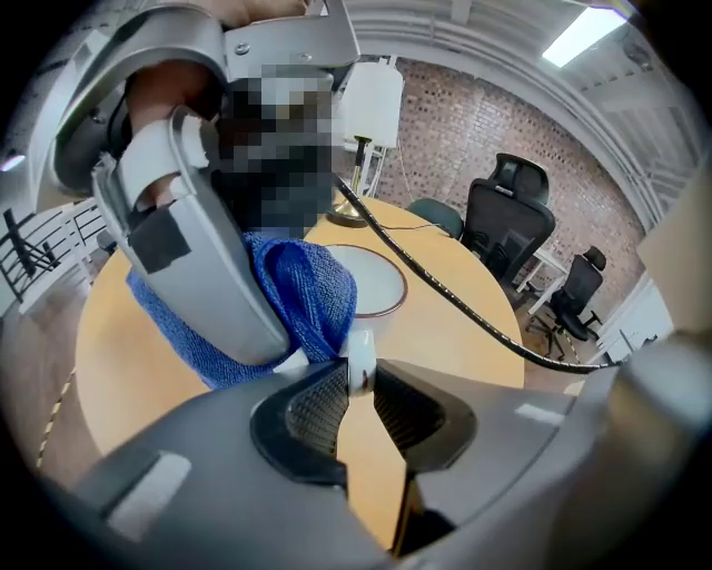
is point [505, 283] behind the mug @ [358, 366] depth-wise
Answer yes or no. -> yes
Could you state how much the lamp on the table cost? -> The price of the lamp cannot be determined from the photo.
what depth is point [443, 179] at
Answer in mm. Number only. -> 1753
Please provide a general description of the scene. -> A round, light wooden table holds a white vessel with a dark rim, a blue cloth and a lamp with a white shade, while a dark gripper reaches in from the bottom of the view. Another grey device, worn or held by a person, presses on the cloth at the left. Black office chairs stand in the background before a brick wall.
